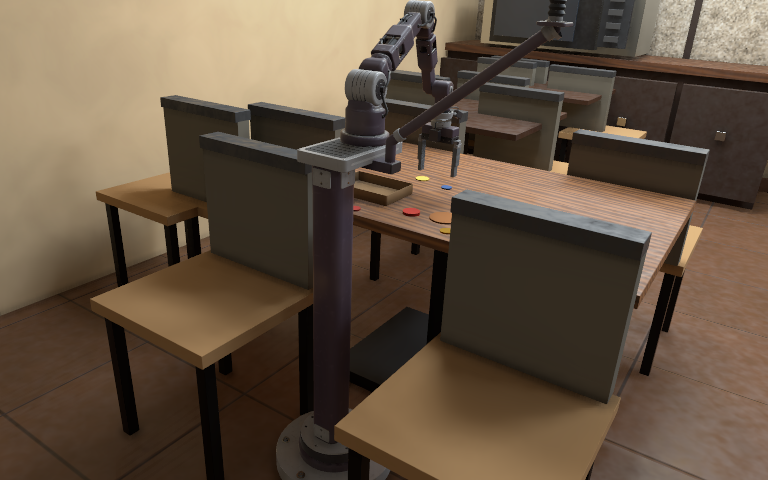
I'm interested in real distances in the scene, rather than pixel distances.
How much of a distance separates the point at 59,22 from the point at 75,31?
2.83 inches

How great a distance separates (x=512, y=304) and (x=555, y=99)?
1.860 metres

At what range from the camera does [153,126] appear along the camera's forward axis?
290.1 centimetres

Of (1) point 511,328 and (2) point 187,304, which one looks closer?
(1) point 511,328

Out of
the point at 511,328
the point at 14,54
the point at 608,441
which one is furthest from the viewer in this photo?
the point at 14,54

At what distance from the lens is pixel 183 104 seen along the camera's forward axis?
2362 mm

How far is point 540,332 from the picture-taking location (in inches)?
55.19

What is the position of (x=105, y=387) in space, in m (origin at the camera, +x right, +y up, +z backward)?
(-0.995, -0.527, -2.108)

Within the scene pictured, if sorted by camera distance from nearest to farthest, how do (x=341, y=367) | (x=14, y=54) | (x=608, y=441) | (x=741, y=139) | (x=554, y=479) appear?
(x=554, y=479) < (x=341, y=367) < (x=608, y=441) < (x=14, y=54) < (x=741, y=139)

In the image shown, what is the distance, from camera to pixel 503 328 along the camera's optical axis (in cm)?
145.7

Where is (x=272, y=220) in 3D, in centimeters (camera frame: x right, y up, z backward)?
(-34.1, 6.0, -180.6)

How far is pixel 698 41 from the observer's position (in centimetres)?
454.2

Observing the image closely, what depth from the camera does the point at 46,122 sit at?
2.470m

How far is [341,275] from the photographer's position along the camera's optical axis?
1532mm

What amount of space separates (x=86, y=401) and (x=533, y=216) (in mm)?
1654

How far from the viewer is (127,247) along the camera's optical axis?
2952 millimetres

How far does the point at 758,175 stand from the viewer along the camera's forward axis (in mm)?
4040

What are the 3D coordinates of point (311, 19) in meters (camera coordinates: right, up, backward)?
(-0.447, 1.359, -3.638)

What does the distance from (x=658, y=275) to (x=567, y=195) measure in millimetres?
1497

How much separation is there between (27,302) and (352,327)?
4.714ft

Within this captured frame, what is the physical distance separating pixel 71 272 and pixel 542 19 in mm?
3662

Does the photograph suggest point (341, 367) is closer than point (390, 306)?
Yes

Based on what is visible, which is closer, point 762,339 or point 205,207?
point 205,207
